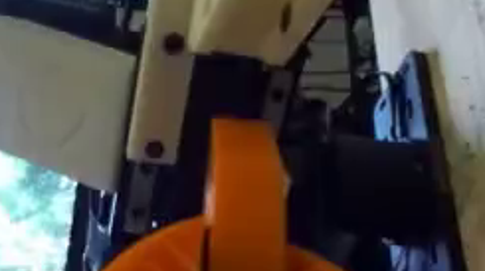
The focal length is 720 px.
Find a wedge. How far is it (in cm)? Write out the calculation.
Position in the image: (246, 226)
Edges: (206, 240), (286, 240)
Size in the image = 286 − 206 = 80 px
Real size ≈ 2.0 cm
Depth = focal length × real size ÷ size in the image = 720 × 2.0 ÷ 80 = 18.0 cm
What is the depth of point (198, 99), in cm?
27.6
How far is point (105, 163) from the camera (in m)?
0.306
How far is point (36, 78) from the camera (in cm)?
30.6
